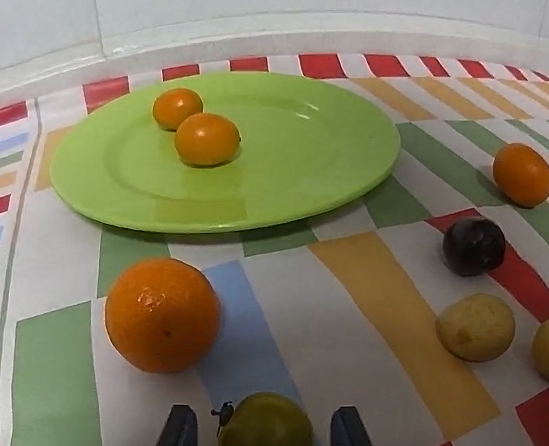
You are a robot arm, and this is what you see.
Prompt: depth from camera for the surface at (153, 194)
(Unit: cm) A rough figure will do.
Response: 23 centimetres

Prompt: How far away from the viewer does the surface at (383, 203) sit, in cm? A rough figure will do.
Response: 23 centimetres

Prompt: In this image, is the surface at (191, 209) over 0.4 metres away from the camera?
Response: Nope

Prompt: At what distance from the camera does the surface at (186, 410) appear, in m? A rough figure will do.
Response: 0.10 metres

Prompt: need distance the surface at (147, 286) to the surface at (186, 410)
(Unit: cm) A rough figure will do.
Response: 5 centimetres

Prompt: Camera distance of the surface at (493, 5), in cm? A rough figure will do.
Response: 47 centimetres

